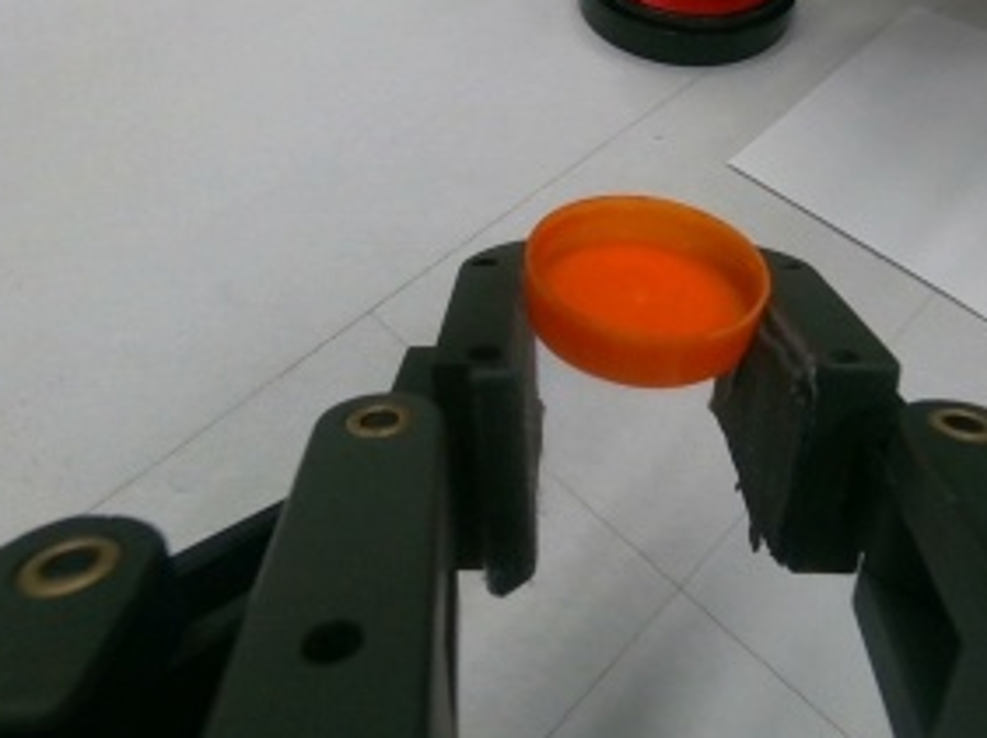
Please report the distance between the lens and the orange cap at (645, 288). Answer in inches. I'd say 4.0 inches.
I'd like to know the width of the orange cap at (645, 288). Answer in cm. About 3.1 centimetres.
